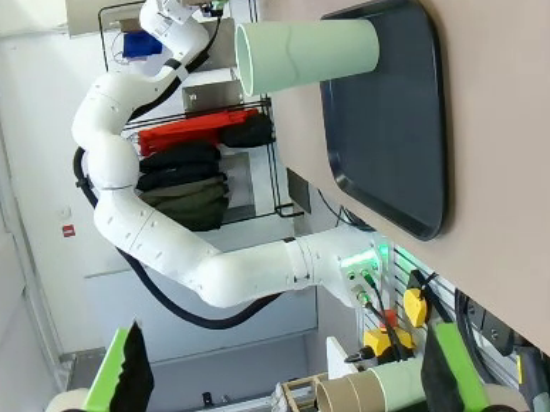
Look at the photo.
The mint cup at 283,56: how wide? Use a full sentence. A gripper closing on the mint cup at 283,56 needs an opening of about 2.8 inches.
